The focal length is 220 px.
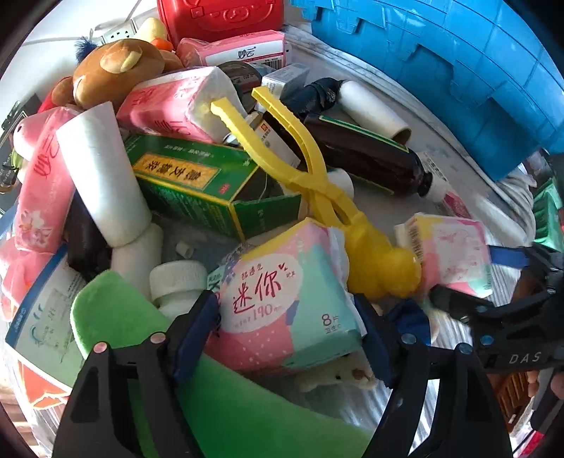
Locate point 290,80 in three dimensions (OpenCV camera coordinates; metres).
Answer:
(0.008, -0.151, 0.167)

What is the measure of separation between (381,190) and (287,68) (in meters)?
0.17

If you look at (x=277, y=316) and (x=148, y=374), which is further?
(x=277, y=316)

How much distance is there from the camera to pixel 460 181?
7.94 inches

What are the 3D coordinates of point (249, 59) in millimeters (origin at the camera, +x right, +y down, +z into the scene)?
(-40, -225, 203)

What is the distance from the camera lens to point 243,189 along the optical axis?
12.5 cm

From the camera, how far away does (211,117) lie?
0.13 metres

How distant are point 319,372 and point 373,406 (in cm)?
7.1

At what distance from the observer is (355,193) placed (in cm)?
18.8

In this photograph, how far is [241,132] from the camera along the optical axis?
128 millimetres

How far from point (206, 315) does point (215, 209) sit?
0.07 m

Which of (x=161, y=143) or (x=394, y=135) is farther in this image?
(x=394, y=135)

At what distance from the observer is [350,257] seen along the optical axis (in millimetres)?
134

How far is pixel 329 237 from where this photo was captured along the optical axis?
0.11 m

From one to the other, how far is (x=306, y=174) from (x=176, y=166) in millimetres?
91

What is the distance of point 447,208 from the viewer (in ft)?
0.56

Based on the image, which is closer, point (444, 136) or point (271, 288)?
point (271, 288)

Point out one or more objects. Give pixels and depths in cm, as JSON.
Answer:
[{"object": "pink-and-teal pad pack", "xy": [282, 303], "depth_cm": 9.4}]
